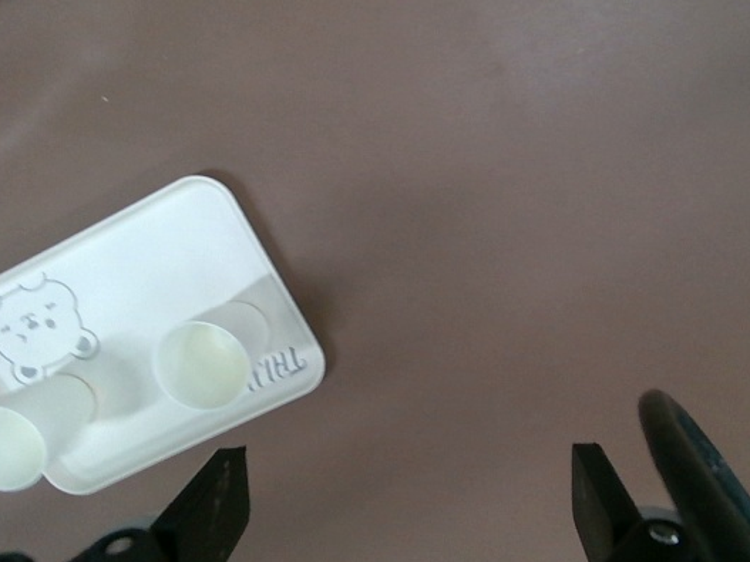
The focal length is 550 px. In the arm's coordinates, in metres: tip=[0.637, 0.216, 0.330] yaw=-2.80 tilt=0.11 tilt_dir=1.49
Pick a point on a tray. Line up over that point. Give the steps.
Tray: pixel (144, 266)
Going straight down, the gripper lands at: (446, 239)
Offset right in the image ≈ -0.272 m
Offset up in the image ≈ -0.022 m
Image right, in the arm's axes = (cos(yaw), sin(yaw)) = (cos(-2.80), sin(-2.80)) = (-0.942, -0.335)
Image up, in the arm's axes = (-sin(yaw), cos(yaw)) = (0.335, -0.942)
Move = offset right × image right + offset up × image up = -0.272 × (-0.942, -0.335) + (-0.022) × (0.335, -0.942) = (0.249, 0.112) m
Goal = tip + move = (0.637, 0.216) + (0.249, 0.112) = (0.886, 0.328) m
Distance to move = √(0.249² + 0.112²) = 0.273 m
Lined up before moving (within 0.02 m)? 0.273 ≥ 0.02, so no
